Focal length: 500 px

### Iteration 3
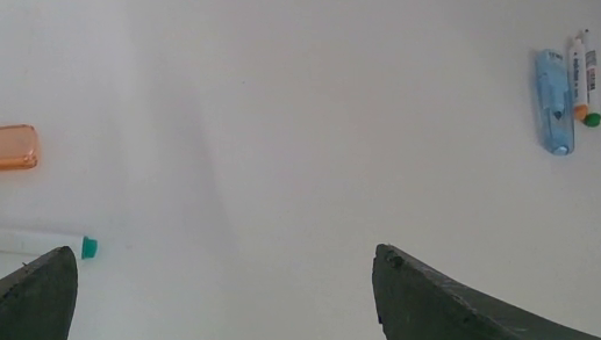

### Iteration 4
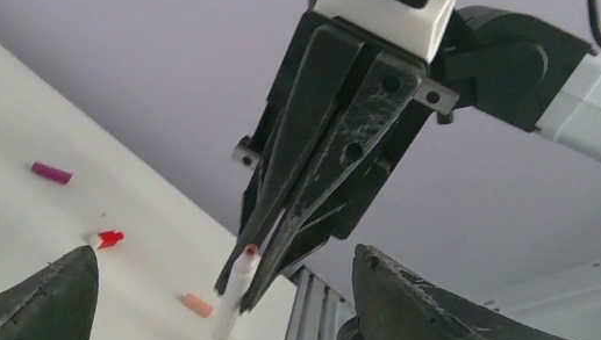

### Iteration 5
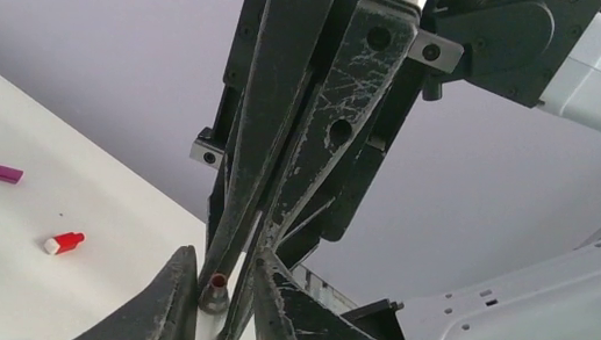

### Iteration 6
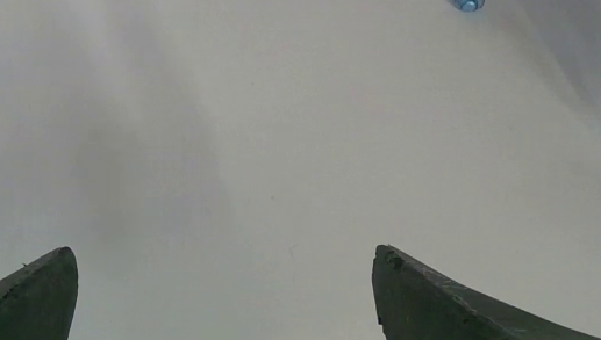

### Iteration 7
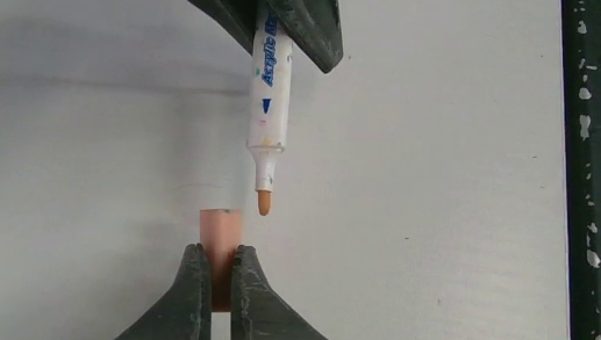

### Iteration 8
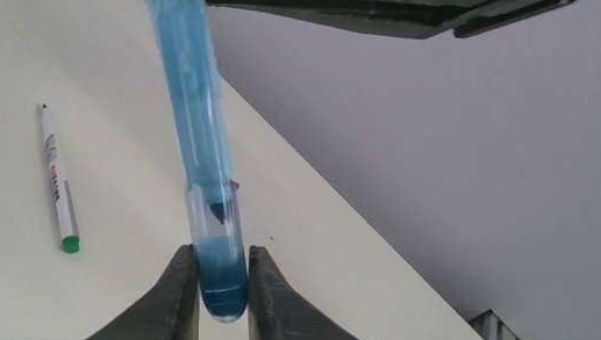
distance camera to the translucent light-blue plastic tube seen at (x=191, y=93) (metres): 0.116
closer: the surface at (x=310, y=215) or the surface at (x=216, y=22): surface at (x=310, y=215)
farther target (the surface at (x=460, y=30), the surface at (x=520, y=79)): surface at (x=520, y=79)
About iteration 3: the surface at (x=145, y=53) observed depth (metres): 0.348
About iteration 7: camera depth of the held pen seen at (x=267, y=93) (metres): 0.157
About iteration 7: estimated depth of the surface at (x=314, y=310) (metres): 0.163
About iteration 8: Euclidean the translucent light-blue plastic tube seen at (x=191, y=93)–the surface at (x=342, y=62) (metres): 0.507
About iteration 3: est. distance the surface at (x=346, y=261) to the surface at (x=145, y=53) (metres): 0.200
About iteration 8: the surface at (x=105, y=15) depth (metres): 0.519
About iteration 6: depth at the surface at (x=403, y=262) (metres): 0.132
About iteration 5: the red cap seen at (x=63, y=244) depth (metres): 0.420
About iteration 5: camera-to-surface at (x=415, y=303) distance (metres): 0.400
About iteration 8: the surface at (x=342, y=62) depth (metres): 0.606
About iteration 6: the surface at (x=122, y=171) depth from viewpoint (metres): 0.248
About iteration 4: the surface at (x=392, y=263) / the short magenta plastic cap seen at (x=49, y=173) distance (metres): 0.467
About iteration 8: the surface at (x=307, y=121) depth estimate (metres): 0.635
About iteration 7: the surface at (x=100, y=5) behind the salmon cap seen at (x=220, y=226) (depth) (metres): 0.090
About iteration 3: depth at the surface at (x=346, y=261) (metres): 0.306
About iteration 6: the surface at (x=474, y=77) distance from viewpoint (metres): 0.352
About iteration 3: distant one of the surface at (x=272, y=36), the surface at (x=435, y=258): surface at (x=272, y=36)
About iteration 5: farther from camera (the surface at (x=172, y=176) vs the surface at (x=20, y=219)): surface at (x=172, y=176)
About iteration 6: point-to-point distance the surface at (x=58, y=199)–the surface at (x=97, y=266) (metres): 0.039
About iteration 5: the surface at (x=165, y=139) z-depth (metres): 0.669
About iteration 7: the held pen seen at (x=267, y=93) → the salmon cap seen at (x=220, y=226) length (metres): 0.045
